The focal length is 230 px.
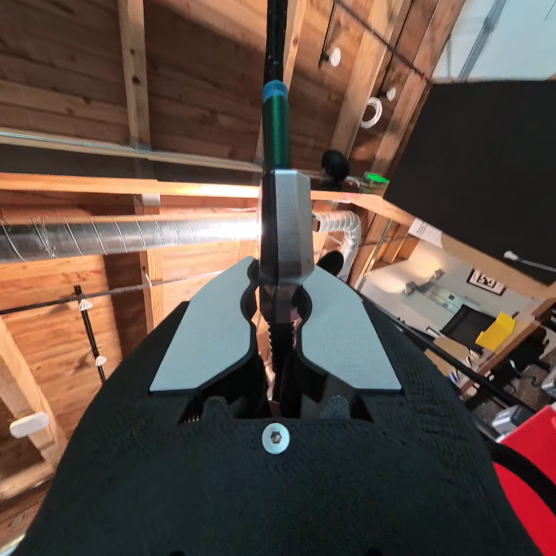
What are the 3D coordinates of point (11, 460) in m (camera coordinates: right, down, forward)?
(-3.312, 2.272, 2.898)

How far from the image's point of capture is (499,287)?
229.2 centimetres

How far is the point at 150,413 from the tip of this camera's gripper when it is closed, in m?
0.101

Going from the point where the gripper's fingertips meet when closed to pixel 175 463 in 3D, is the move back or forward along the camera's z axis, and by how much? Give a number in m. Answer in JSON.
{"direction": "back", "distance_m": 0.098}

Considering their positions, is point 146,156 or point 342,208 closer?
point 146,156

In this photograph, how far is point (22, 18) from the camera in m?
1.362

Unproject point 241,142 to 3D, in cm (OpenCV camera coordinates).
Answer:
(-40.0, -147.3, 252.7)

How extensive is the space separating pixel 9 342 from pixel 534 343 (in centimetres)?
398.3

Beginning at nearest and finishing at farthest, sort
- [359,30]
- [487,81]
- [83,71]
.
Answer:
[487,81]
[83,71]
[359,30]

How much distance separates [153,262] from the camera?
2260 millimetres

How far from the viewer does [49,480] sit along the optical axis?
3356mm

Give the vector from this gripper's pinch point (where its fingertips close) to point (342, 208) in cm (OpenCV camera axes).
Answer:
(107.7, -115.4, 375.3)

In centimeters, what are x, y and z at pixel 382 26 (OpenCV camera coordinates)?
(113.6, -273.6, 253.7)

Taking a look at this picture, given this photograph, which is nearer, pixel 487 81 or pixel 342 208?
pixel 487 81

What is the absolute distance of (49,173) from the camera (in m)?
1.022

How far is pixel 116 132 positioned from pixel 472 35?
4.914 meters

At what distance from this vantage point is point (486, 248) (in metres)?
0.485

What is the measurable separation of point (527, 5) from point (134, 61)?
4746 millimetres

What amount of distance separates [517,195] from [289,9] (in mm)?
2666

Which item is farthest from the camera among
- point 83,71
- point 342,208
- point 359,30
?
point 342,208

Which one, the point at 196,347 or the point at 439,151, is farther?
the point at 439,151

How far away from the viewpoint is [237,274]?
0.110m

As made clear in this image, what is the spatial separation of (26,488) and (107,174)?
4.783 metres

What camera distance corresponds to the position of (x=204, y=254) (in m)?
3.004

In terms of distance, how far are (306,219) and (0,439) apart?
4.498 m

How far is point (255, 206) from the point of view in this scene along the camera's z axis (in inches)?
113.74

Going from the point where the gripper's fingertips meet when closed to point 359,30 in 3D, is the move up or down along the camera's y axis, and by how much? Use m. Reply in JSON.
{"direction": "up", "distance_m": 2.811}
